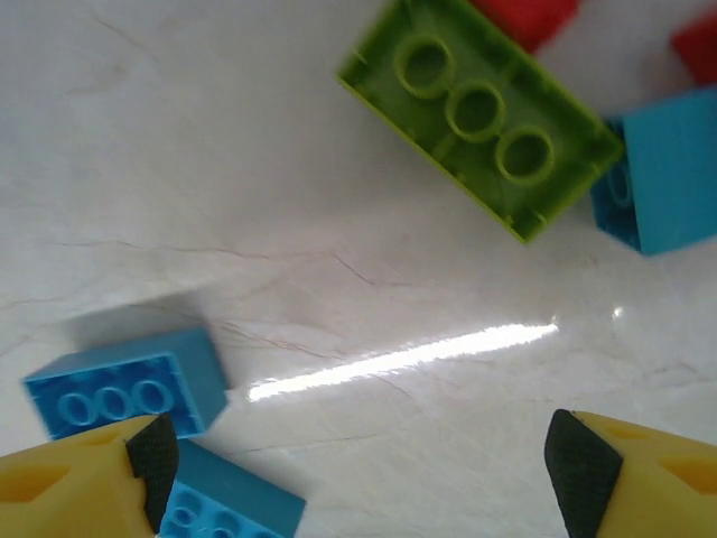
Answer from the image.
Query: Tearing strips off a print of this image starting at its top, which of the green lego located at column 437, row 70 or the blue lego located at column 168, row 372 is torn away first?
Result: the green lego
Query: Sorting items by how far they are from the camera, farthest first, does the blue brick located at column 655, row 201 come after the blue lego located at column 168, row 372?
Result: yes
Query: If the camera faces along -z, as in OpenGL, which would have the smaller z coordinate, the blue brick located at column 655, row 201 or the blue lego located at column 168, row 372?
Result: the blue lego
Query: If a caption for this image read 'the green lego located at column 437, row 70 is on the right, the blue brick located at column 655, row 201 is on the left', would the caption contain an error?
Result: yes
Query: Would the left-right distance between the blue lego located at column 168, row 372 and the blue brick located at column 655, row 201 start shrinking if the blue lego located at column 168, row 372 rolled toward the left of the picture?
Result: no
